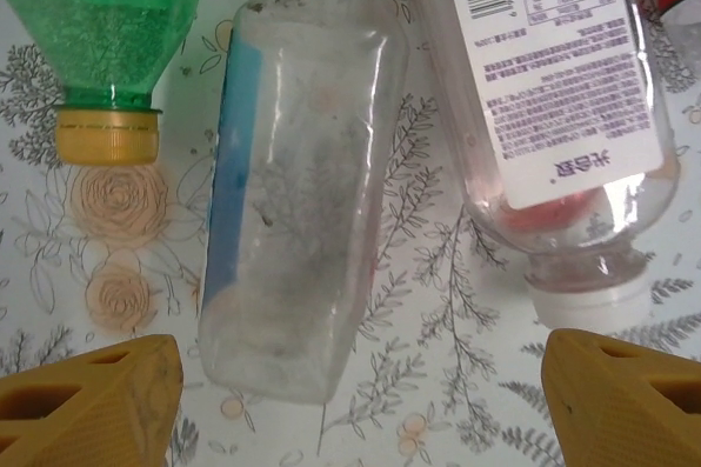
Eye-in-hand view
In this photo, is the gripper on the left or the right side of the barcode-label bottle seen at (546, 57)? left
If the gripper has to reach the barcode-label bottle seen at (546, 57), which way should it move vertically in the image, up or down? up
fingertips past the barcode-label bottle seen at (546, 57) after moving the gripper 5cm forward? no
